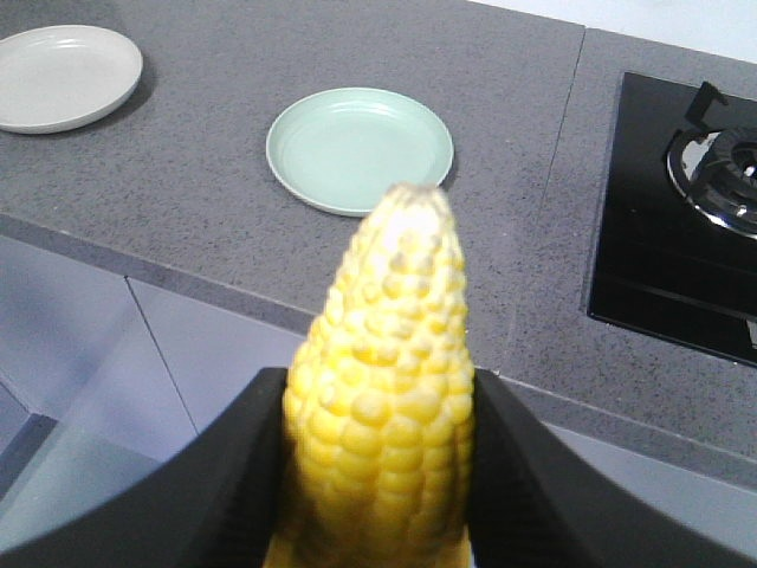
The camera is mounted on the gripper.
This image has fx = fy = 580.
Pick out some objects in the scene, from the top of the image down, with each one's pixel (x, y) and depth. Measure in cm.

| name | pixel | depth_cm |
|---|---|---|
| white plate | [53, 78] | 71.2 |
| light green plate | [340, 150] | 65.0 |
| black gas stove | [677, 253] | 57.9 |

